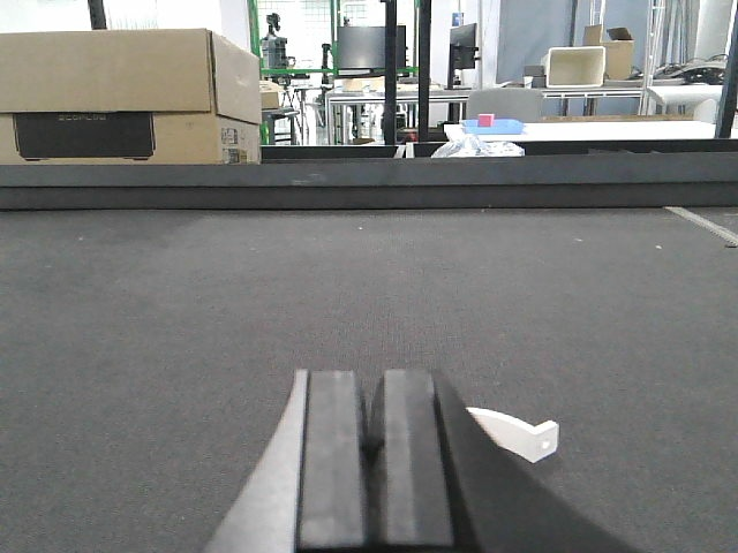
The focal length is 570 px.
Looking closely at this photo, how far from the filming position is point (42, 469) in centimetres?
36.3

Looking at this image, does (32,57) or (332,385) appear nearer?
(332,385)

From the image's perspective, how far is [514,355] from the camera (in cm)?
48.6

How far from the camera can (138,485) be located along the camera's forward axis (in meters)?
0.347

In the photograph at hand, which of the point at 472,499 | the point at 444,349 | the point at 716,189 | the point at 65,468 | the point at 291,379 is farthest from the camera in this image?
the point at 716,189

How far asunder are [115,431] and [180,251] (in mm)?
408

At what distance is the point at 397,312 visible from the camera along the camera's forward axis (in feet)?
1.891

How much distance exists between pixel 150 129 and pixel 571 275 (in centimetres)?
72.2

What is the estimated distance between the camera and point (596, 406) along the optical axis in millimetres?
413

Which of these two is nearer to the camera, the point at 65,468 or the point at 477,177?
the point at 65,468

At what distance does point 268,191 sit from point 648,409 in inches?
27.89

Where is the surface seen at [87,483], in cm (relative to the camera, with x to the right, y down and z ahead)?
(-17.1, 13.7, 34.9)

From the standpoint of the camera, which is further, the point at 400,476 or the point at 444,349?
the point at 444,349

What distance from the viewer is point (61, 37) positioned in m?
0.951

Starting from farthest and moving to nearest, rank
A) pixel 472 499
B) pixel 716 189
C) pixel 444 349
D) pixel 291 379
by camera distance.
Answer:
pixel 716 189
pixel 444 349
pixel 291 379
pixel 472 499

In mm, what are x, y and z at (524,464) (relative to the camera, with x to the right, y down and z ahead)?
(99, 131, 364)

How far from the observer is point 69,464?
366 mm

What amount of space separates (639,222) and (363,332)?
20.81 inches

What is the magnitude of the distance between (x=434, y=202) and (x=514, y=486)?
88.7 centimetres

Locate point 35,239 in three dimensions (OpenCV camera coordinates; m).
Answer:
(-0.488, -0.029, 0.841)

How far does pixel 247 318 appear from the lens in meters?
0.571

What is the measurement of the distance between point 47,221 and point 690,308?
0.924m

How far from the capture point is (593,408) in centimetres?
41.0
